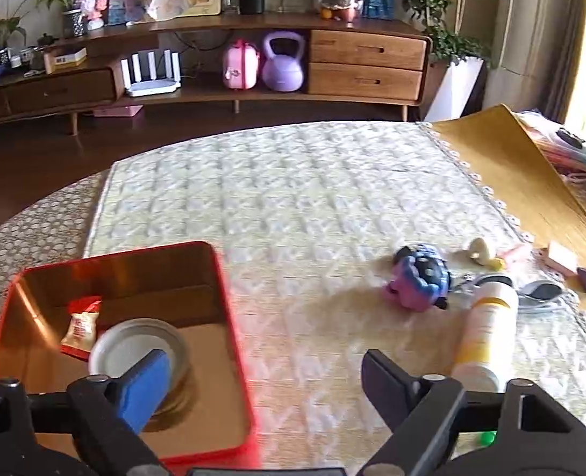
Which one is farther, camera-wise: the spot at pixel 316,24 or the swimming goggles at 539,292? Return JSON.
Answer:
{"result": "spot at pixel 316,24"}
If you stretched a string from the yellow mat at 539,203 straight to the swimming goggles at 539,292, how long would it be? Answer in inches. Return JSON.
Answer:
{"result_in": 9.4}
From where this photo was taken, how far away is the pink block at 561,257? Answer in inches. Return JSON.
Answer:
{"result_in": 16.2}
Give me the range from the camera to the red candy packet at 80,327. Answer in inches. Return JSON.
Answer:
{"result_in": 11.4}
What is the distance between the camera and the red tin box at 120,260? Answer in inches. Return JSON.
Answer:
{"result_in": 12.2}
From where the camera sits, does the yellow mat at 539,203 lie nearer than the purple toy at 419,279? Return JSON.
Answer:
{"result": false}
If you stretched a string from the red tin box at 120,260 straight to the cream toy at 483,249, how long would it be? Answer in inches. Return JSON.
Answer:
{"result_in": 14.1}
